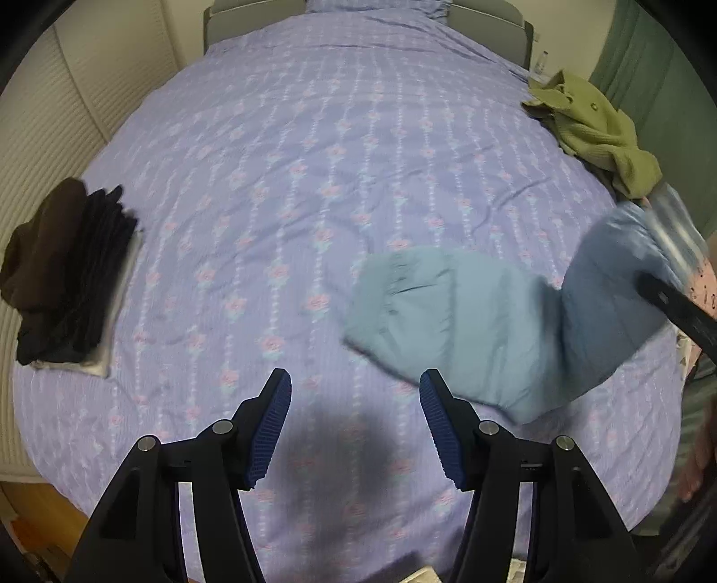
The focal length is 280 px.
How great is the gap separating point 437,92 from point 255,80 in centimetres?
48.9

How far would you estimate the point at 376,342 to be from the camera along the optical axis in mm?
276

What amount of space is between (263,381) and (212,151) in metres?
0.424

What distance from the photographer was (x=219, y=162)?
1.292 ft

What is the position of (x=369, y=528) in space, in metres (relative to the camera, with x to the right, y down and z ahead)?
(0.015, 0.242, 0.226)

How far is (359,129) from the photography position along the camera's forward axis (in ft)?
1.380

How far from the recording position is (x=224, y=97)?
1.654 ft

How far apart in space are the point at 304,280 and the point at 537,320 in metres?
0.278

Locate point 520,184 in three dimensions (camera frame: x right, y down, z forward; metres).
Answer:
(0.301, -0.219, 0.401)

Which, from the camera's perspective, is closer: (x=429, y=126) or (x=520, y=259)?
(x=520, y=259)

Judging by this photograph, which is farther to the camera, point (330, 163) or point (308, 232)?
point (330, 163)

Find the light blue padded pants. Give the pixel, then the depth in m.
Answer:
(484, 323), 0.276 m

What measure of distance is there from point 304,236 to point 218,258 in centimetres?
12.0

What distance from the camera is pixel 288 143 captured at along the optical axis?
1.328ft

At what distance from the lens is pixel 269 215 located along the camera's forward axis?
0.349m

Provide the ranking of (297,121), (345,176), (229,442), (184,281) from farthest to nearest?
(297,121) → (345,176) → (184,281) → (229,442)

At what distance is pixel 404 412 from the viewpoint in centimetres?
27.2

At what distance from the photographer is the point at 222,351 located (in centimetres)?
29.1

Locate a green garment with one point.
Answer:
[596,130]
